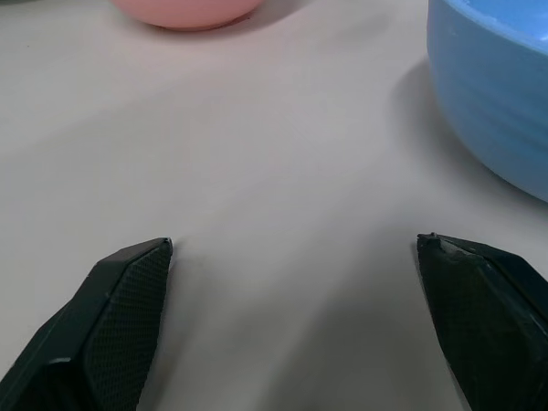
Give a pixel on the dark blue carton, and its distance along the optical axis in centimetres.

dark blue carton not found

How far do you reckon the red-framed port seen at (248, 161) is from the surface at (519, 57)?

red-framed port not visible

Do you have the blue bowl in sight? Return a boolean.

true

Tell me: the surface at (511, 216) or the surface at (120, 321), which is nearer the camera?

the surface at (120, 321)

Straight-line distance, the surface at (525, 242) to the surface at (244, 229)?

8.4 cm

